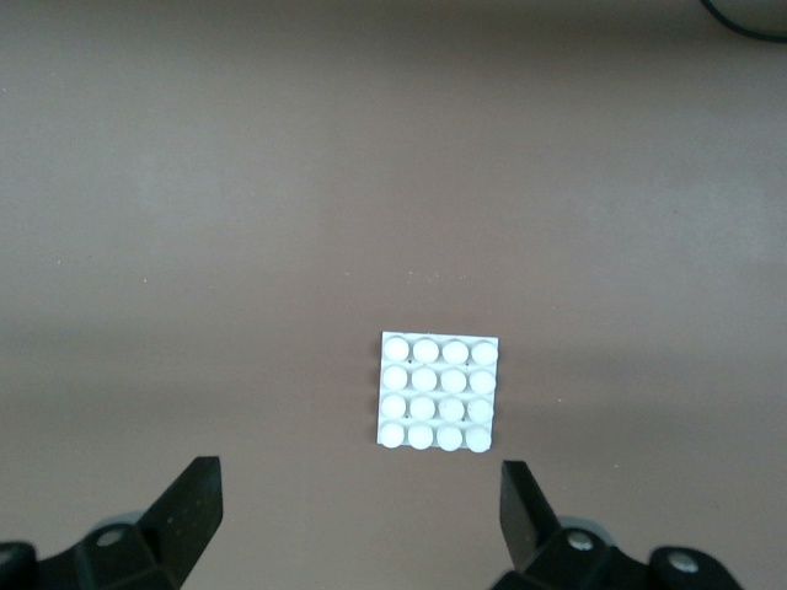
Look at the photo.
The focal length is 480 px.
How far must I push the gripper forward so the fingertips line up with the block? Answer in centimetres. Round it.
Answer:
35
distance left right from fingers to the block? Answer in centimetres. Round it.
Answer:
right 6
